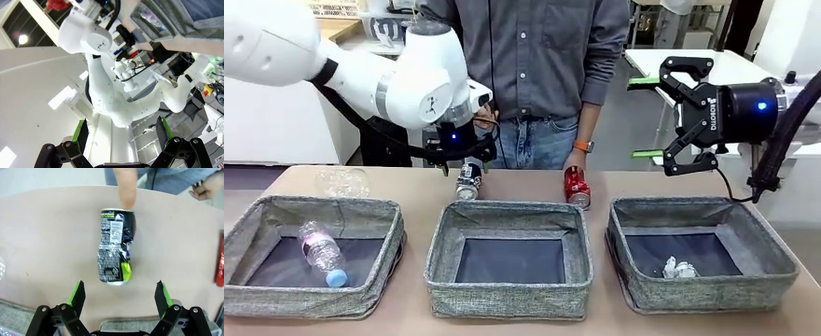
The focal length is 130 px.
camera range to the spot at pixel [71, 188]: 19.7 centimetres.
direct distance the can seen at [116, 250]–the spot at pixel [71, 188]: 13.7 centimetres.
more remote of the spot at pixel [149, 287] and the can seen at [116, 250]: The spot at pixel [149, 287].
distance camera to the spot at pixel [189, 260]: 22.6 centimetres.
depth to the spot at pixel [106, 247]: 17.6 centimetres.
